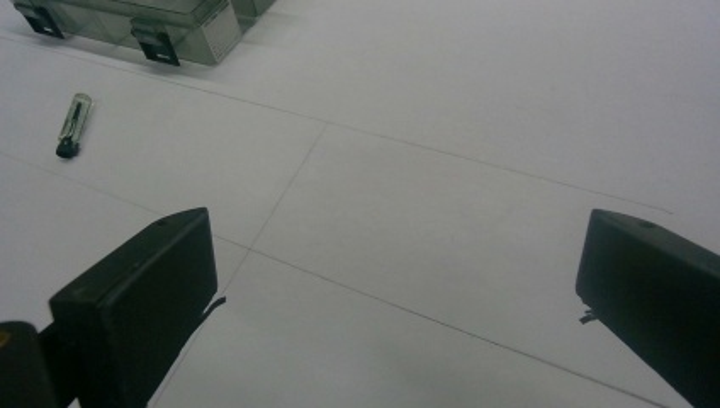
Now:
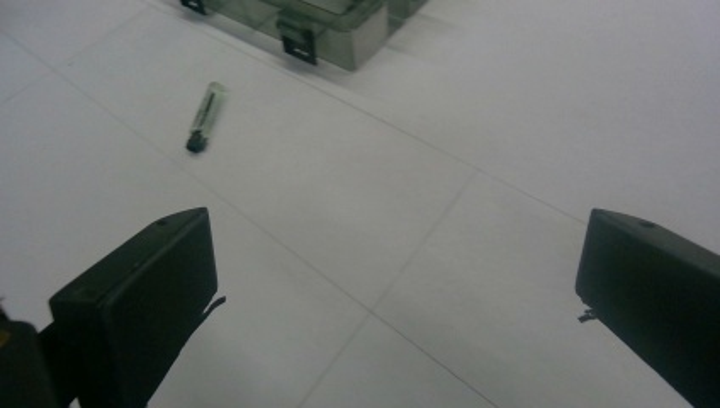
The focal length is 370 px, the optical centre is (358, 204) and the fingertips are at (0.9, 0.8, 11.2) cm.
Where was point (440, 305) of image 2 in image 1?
[308, 230]
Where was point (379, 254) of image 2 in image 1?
[252, 203]
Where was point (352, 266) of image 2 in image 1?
[229, 218]
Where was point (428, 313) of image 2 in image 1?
[298, 238]
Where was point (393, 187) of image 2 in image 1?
[258, 150]
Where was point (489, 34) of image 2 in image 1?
[329, 20]
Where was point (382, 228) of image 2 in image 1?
[253, 183]
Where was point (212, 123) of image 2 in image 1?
[82, 130]
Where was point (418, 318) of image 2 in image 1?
[290, 244]
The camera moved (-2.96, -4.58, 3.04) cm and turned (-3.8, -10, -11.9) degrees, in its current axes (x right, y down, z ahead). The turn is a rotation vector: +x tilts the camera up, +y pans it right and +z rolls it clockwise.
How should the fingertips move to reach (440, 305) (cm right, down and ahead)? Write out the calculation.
In image 1: (308, 230)
Lens distortion: small
Without the rotation = (308, 230) rotated by (3.8, 10, 11.9) degrees = (371, 201)
Shift in y = 201 - 305 = -104 px
Pixels from centre = 201 - 204 = -3 px
Depth = (focal length · move down - pixels from centre · move ahead) / shift = (370 · (-4.58) - (-3) · 3.04) / (-104) = (-1694.6 - (-9.12)) / (-104) = -1685.48 / (-104) = 16.2 cm
Right of the camera = (x - centre x) · depth / focal length = (440 - 358) · 16.2 / 370 = 3.6 cm
Down from the camera = (y - centre y) · depth / focal length = (305 - 204) · 16.2 / 370 = 4.4 cm
From the fingertips = (right, down, depth) - fingertips = (3.6, 4.4, 16.2) - (0.9, 0.8, 11.2) = (2.7, 3.6, 5.0) cm
Between the fingers? no
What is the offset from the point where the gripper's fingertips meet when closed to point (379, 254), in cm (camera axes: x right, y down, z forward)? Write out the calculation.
In image 1: (252, 203)
Lens distortion: small
Without the rotation = (252, 203) rotated by (3.8, 10, 11.9) degrees = (323, 164)
Shift in y = 164 - 254 = -90 px
Pixels from centre = 164 - 204 = -40 px
Depth = (focal length · move down - pixels from centre · move ahead) / shift = (370 · (-4.58) - (-40) · 3.04) / (-90) = (-1694.6 - (-121.6)) / (-90) = -1573 / (-90) = 17.5 cm
Right of the camera = (x - centre x) · depth / focal length = (379 - 358) · 17.5 / 370 = 1.0 cm
Down from the camera = (y - centre y) · depth / focal length = (254 - 204) · 17.5 / 370 = 2.4 cm
From the fingertips = (right, down, depth) - fingertips = (1.0, 2.4, 17.5) - (0.9, 0.8, 11.2) = (0.1, 1.6, 6.3) cm
Between the fingers? no
